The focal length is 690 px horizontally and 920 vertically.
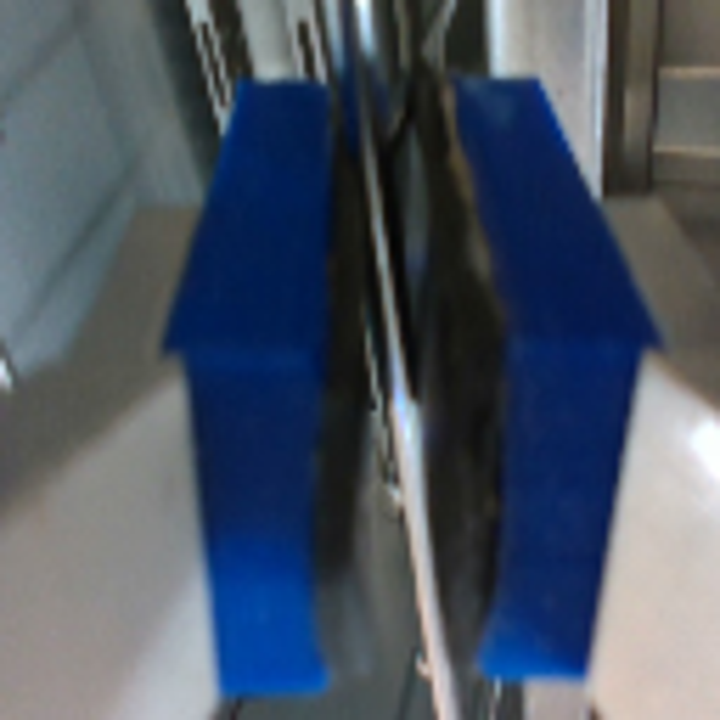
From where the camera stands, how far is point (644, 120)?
269 mm

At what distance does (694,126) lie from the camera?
263 millimetres

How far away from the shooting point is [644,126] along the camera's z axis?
0.270 meters

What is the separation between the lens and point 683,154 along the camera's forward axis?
0.874 feet

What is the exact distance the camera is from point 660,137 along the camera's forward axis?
26.9cm
